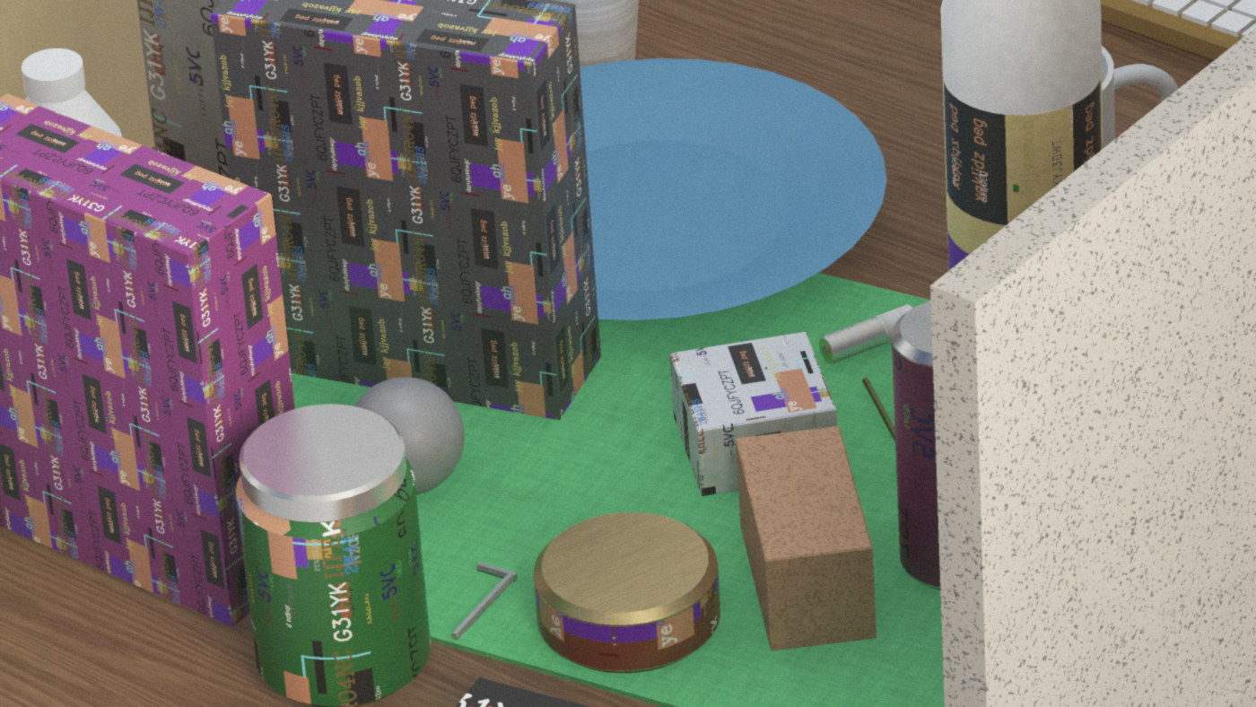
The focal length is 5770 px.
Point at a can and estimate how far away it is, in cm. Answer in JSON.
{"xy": [627, 592], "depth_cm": 263.2}
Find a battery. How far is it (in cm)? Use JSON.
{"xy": [860, 336], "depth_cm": 283.1}
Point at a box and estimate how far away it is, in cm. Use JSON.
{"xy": [806, 538], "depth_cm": 262.9}
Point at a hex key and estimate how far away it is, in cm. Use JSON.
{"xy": [489, 599], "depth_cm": 268.6}
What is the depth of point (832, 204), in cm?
292.8
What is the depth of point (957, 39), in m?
2.73
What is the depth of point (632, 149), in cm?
299.7
